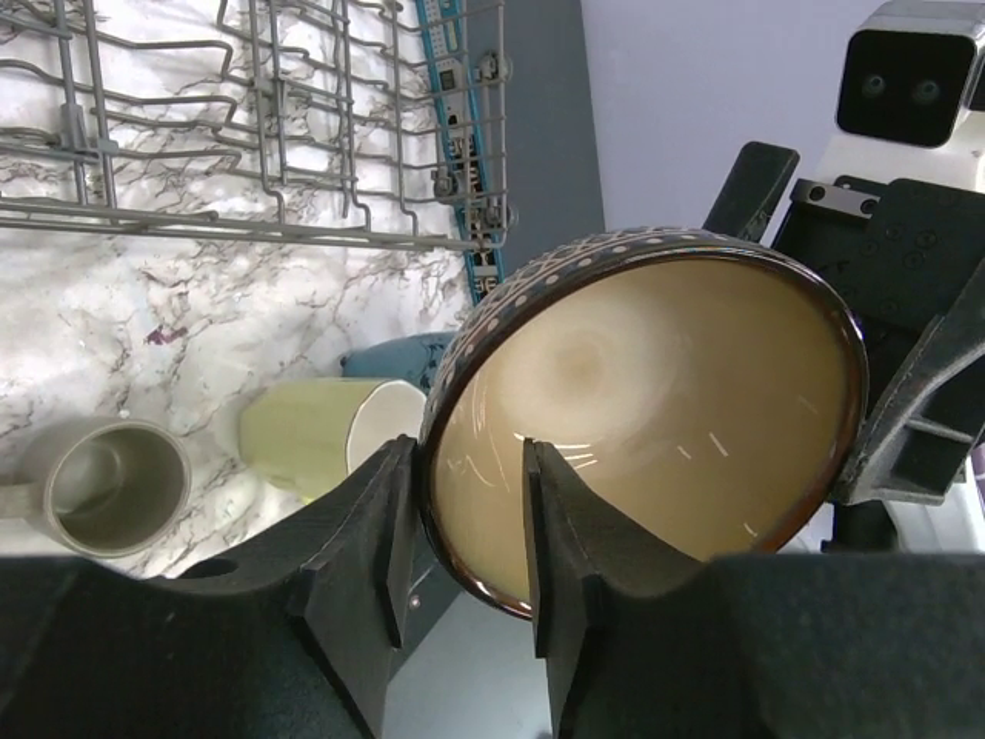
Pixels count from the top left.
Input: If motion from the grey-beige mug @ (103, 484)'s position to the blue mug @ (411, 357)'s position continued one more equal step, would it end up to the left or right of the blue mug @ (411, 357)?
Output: Right
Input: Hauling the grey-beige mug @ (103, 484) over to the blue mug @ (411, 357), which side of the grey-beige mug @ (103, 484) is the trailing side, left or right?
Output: Left
